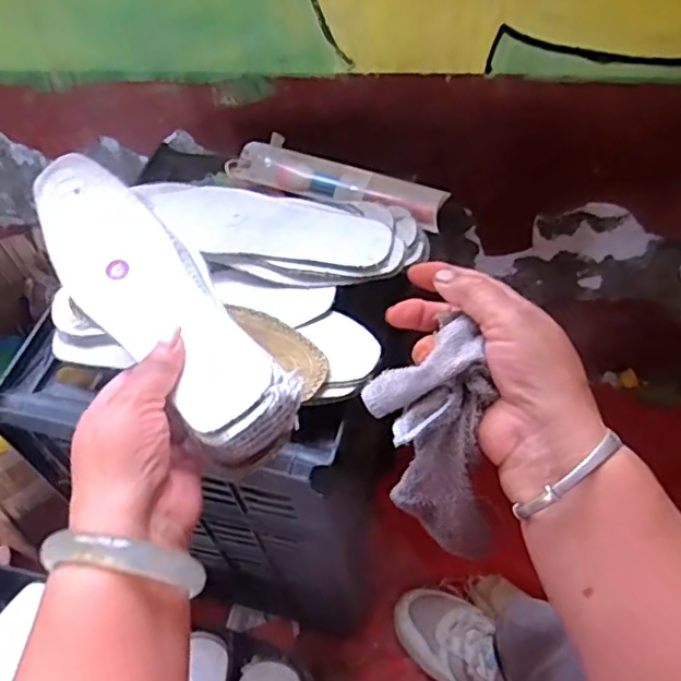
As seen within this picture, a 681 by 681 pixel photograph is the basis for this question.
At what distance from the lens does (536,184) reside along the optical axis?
2.499 feet

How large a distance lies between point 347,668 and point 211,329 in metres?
0.586

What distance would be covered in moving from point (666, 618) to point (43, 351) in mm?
462

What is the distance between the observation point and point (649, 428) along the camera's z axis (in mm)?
974

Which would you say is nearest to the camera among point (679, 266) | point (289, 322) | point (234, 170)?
point (289, 322)

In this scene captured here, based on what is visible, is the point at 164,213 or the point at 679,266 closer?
the point at 164,213

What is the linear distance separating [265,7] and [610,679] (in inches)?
24.80

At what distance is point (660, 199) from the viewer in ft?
2.475

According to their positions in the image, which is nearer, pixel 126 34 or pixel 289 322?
pixel 289 322

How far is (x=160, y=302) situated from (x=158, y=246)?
41mm

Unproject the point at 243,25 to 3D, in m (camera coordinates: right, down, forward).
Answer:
(-0.100, -0.325, 0.653)

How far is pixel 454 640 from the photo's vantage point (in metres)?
0.738

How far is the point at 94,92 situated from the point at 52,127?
8.3 centimetres

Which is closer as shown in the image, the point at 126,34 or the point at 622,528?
the point at 622,528

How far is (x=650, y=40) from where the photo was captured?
61.4cm

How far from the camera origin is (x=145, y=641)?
0.275m

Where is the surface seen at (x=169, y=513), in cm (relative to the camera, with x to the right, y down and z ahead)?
(-8.4, 8.5, 31.2)

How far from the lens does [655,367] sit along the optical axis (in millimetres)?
1013

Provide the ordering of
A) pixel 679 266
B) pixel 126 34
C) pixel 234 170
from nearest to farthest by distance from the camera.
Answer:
pixel 234 170 < pixel 126 34 < pixel 679 266

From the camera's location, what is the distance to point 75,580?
0.273 meters

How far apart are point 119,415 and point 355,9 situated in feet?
1.640

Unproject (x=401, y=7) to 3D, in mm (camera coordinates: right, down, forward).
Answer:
(60, -328, 623)

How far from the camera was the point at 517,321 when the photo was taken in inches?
12.82
